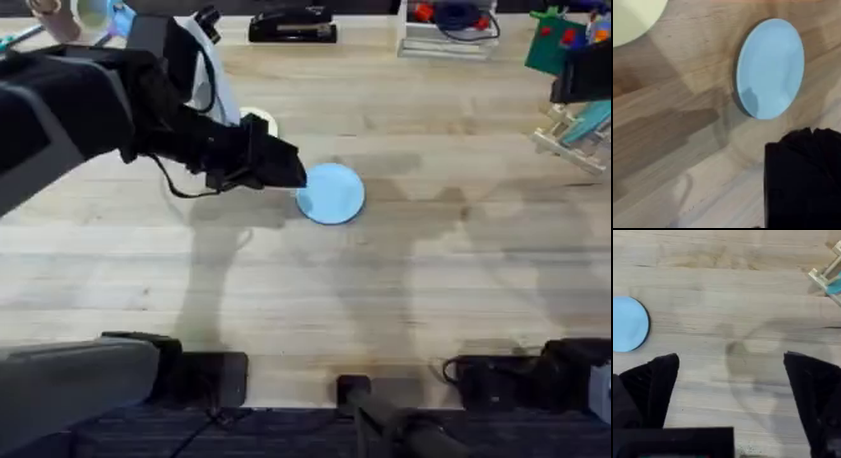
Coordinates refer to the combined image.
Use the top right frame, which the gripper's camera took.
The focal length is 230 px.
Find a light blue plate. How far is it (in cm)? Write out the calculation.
Position in the image: (771, 68)
Edge pixels: (767, 118), (770, 19)
Size in the image = sqrt((770 - 767)^2 + (118 - 19)^2) = 99 px
Real size: about 11.2 cm
Depth = focal length * real size / size in the image = 230 * 11.2 / 99 = 26.0 cm
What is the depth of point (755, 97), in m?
0.261
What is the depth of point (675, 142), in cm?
20.9
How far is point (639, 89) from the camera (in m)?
0.175
